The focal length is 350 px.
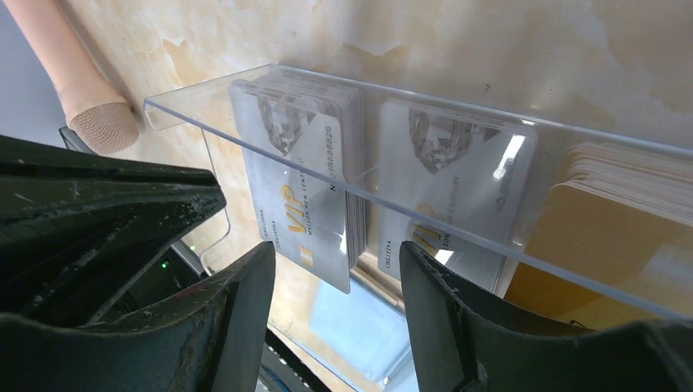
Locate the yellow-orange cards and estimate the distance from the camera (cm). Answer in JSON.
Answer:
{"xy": [609, 220], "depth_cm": 7.3}

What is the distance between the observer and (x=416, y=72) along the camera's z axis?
0.123m

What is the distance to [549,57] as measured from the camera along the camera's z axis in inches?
3.77

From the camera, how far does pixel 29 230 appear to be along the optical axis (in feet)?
0.305

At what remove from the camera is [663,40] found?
0.263 ft

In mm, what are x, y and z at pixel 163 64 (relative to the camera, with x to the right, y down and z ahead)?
(-125, -91, 239)

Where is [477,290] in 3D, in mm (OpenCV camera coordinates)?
(35, 24, 94)

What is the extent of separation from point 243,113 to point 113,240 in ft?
0.227

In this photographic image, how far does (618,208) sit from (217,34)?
0.189m

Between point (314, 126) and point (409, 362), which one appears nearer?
point (314, 126)

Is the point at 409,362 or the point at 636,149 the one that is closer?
the point at 636,149

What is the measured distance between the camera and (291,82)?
0.478 ft

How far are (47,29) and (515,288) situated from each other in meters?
0.381

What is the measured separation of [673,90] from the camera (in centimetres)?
8.3

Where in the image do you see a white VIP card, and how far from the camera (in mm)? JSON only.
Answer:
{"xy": [299, 203], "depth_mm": 155}

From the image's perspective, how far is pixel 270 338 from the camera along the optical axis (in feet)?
1.248

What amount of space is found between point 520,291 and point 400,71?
0.082m

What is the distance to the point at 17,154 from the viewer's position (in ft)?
0.325

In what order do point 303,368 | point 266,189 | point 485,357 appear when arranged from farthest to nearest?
point 303,368 → point 266,189 → point 485,357
